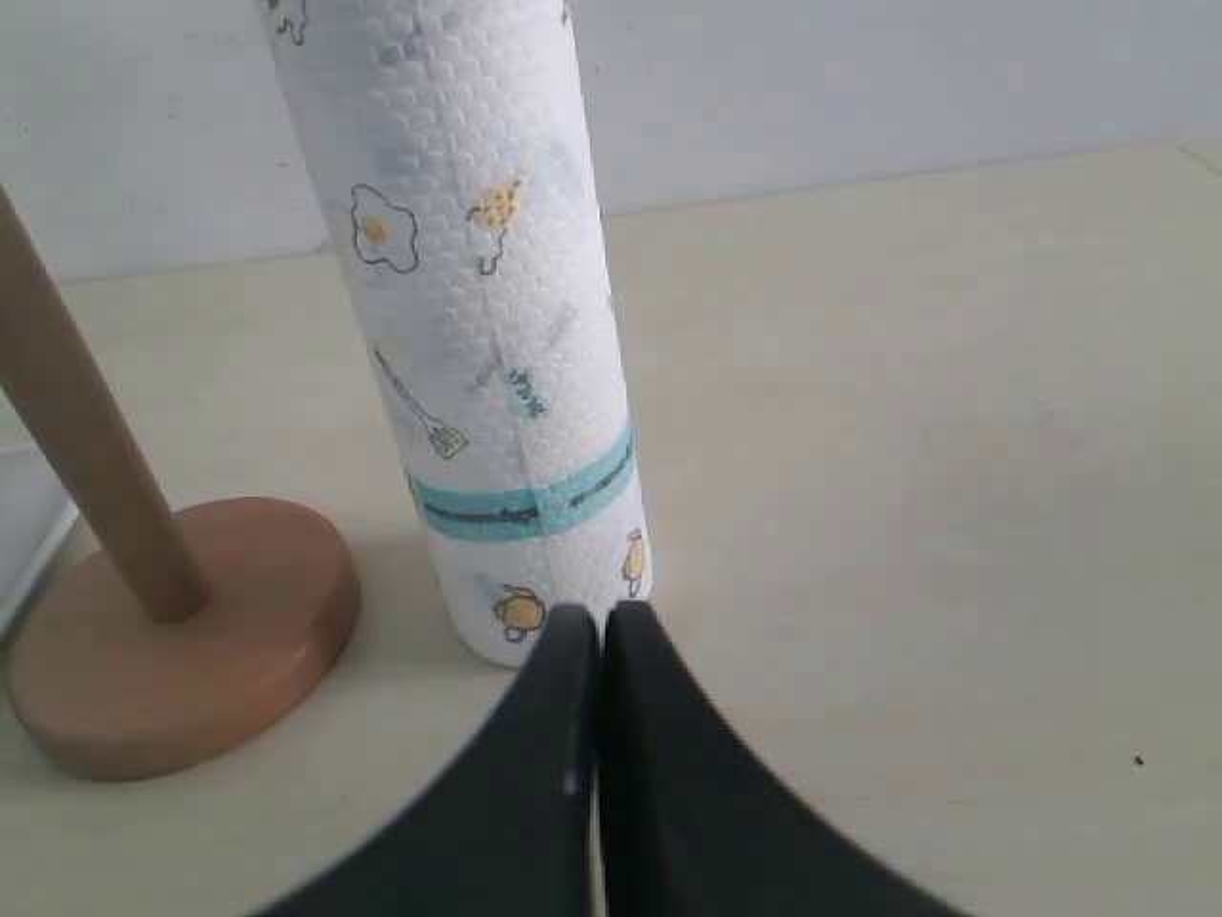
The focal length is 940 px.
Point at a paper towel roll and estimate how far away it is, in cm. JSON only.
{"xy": [440, 115], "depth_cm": 23.6}
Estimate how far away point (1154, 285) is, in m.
0.505
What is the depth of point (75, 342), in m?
0.298
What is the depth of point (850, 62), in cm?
62.5
